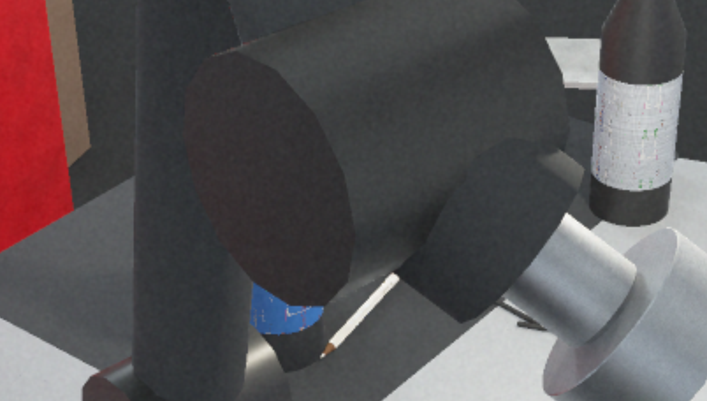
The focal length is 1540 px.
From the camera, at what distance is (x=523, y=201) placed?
0.558 m

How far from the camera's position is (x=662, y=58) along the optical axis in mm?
1396

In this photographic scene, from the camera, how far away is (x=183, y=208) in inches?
35.07

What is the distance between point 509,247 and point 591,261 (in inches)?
1.63

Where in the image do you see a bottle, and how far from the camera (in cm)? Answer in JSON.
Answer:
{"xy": [639, 85], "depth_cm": 140.8}

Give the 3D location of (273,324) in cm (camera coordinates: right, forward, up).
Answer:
(-6.6, 127.1, -10.2)

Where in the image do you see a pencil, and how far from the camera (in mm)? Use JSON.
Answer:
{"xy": [361, 313], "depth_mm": 1354}

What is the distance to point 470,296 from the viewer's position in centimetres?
56.9

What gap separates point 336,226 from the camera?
53.2 centimetres

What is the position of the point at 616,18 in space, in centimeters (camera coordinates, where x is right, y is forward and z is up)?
(23.6, 140.2, 16.3)

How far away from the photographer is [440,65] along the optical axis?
55.0cm

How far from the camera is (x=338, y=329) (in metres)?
1.349

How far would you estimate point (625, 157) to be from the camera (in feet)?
4.752
